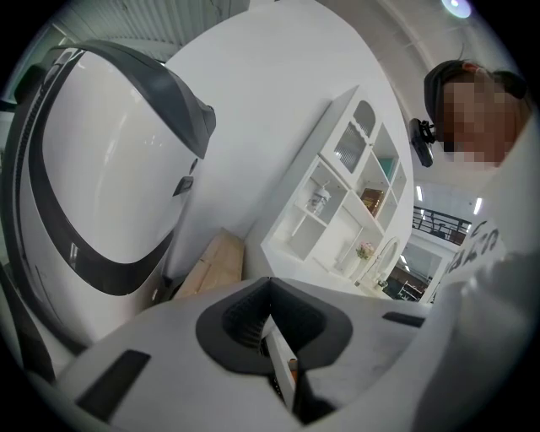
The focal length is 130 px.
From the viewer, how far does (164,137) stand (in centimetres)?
16.6

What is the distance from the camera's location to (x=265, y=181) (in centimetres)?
76.2

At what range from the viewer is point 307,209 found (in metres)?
0.679

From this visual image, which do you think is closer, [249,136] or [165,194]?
[165,194]

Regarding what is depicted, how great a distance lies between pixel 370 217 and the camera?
80.0 centimetres

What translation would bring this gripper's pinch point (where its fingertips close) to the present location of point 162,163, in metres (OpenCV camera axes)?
(-0.214, -0.156, 0.084)

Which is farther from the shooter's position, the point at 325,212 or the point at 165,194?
the point at 325,212

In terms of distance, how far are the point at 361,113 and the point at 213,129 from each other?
850 mm

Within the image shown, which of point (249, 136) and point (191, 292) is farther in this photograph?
point (249, 136)

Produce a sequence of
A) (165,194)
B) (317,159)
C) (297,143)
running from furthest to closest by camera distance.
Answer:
(297,143) → (317,159) → (165,194)

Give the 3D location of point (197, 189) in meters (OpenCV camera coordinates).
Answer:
(-0.407, -0.153, 0.667)

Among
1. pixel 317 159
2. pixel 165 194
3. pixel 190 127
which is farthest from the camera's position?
pixel 317 159

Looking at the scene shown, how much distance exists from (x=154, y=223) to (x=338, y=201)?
2.697ft

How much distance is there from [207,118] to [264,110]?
0.550 m

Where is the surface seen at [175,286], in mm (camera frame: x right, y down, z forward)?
(-657, 498, 716)

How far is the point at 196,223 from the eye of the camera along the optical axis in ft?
2.329

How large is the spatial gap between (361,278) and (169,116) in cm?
227.7

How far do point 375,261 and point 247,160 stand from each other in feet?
6.813

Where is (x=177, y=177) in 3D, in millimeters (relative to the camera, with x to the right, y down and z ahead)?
(-229, -97, 273)

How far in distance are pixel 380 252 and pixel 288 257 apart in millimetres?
1707

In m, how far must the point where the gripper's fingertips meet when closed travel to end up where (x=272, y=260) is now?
0.404

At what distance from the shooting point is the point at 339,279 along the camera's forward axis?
0.845 meters

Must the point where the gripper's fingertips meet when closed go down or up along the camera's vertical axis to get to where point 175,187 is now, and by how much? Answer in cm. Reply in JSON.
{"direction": "up", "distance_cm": 12.7}

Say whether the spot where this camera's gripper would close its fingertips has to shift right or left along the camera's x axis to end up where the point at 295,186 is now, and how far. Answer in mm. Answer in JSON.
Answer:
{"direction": "right", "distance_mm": 120}

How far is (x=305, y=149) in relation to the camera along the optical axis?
702 mm

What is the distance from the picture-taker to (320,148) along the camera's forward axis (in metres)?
0.566

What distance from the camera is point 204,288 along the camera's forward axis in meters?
0.269
